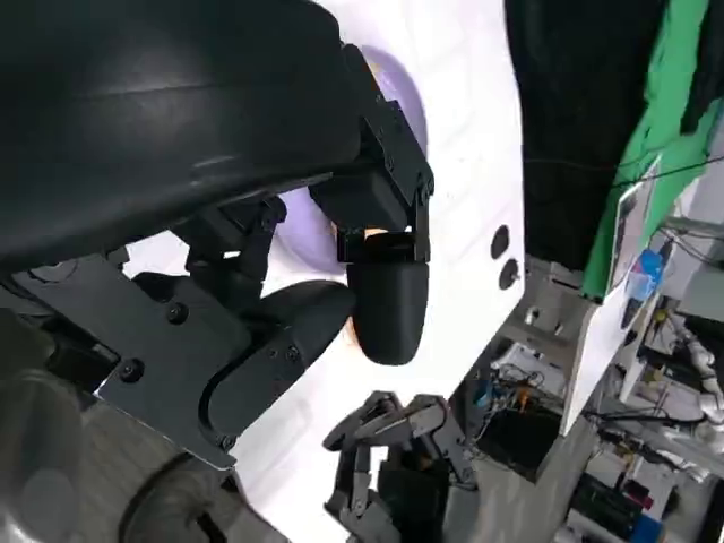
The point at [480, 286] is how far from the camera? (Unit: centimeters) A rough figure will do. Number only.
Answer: 71
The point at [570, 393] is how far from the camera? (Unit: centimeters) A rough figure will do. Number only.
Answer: 126
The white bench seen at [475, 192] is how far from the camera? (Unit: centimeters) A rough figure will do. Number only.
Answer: 61
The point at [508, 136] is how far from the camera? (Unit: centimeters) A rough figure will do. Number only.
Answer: 63
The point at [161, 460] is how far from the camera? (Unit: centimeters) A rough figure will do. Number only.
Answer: 122
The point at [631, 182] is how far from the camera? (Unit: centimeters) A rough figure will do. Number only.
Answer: 85
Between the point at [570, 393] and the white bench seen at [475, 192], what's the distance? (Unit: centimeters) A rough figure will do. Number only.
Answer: 90
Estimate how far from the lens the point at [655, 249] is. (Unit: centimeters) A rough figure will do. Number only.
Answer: 146
